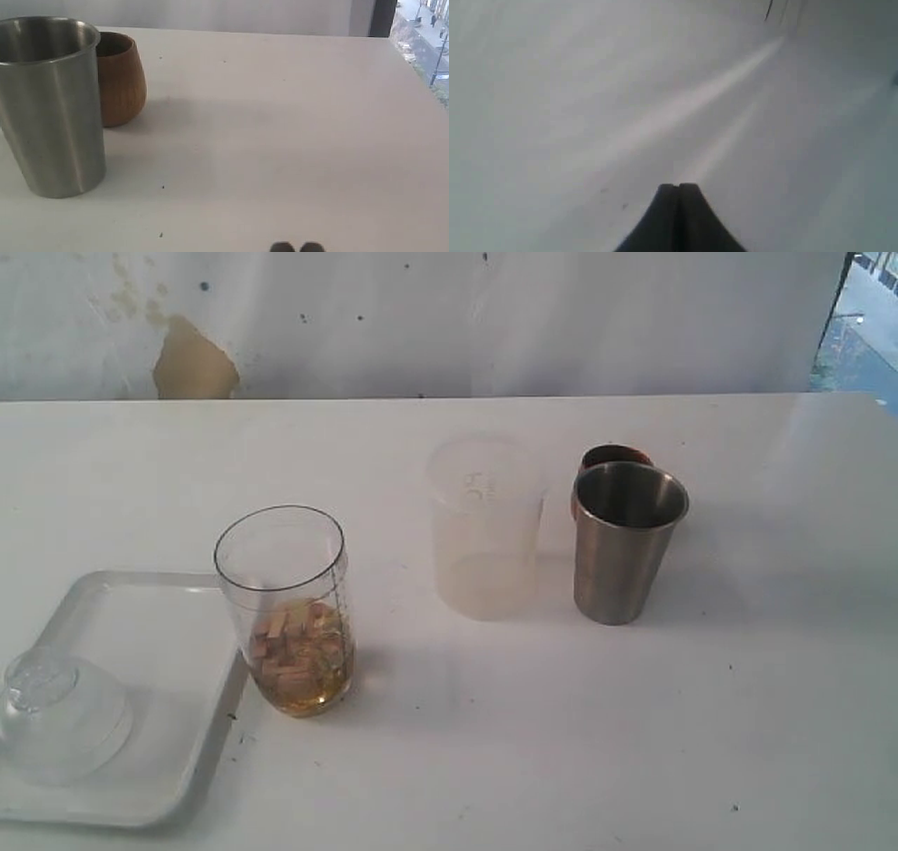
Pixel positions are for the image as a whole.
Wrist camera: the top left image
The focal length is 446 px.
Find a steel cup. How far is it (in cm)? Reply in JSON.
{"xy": [51, 106], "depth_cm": 33.2}
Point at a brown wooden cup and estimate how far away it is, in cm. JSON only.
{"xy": [120, 77], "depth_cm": 45.1}
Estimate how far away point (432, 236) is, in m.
0.40
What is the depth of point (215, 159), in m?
0.46
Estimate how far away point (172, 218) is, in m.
0.38
